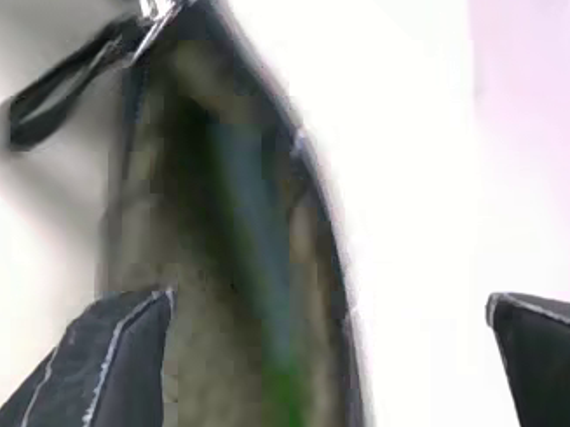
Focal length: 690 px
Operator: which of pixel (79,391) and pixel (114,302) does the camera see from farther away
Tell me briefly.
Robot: pixel (114,302)
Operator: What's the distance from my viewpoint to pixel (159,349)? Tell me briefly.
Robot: About 0.093 m from the camera.
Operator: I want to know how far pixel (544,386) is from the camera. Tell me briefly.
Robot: 0.086 m or so.
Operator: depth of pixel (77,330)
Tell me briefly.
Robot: About 0.081 m from the camera.
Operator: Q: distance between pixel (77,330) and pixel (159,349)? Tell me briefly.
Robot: Around 0.015 m, point to point.
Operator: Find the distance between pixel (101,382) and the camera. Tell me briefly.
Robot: Somewhere near 0.069 m.
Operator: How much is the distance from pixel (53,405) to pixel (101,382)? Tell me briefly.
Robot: Just about 0.005 m.
